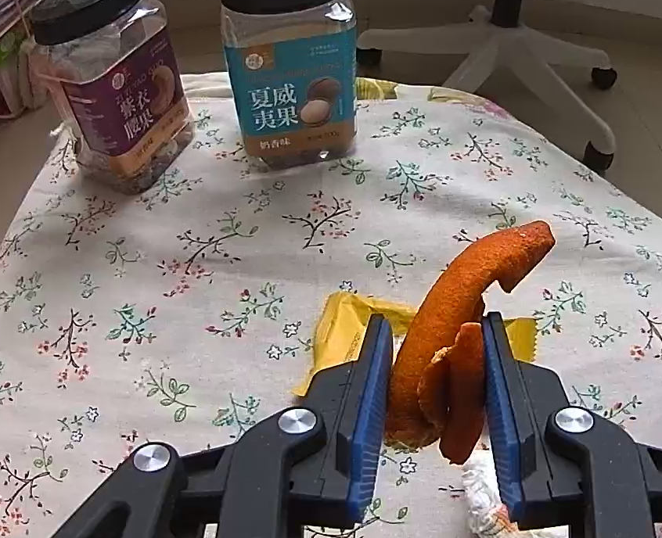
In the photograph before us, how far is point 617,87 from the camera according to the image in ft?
2.969

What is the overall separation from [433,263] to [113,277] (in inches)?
9.18

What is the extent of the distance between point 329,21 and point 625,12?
1.199 m

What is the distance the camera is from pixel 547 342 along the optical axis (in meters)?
0.277

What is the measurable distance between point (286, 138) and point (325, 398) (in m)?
0.300

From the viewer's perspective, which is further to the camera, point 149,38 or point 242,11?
point 149,38

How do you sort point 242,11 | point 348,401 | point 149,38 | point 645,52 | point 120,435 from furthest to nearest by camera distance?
1. point 645,52
2. point 149,38
3. point 242,11
4. point 120,435
5. point 348,401

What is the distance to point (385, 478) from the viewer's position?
241mm

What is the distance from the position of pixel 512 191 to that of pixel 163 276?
271 millimetres

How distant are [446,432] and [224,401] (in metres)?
0.192

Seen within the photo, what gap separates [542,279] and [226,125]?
30.3 centimetres

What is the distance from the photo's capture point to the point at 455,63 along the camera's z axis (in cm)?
94.3

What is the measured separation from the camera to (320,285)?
12.56 inches

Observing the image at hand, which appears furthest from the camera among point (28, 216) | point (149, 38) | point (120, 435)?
point (28, 216)

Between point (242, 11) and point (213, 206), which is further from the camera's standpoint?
point (213, 206)

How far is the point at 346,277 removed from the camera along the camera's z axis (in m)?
0.320

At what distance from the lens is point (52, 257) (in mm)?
347

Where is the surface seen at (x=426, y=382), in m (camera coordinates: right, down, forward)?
(0.020, 0.025, 0.100)

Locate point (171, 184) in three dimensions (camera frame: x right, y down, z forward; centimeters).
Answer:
(-13.4, -6.5, 38.1)

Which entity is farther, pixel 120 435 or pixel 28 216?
pixel 28 216

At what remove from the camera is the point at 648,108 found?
856mm

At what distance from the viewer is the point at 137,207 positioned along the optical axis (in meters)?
0.371

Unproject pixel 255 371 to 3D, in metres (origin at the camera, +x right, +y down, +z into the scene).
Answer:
(-0.047, 0.061, 0.284)
